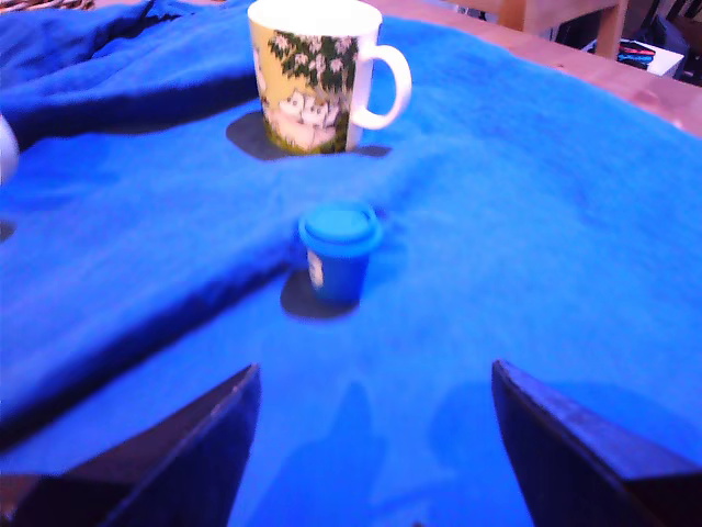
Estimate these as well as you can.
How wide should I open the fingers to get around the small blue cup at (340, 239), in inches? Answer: Approximately 1.2 inches.
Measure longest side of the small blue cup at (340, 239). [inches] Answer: Approximately 1.8 inches.
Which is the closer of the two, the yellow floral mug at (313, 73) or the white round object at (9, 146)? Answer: The white round object.
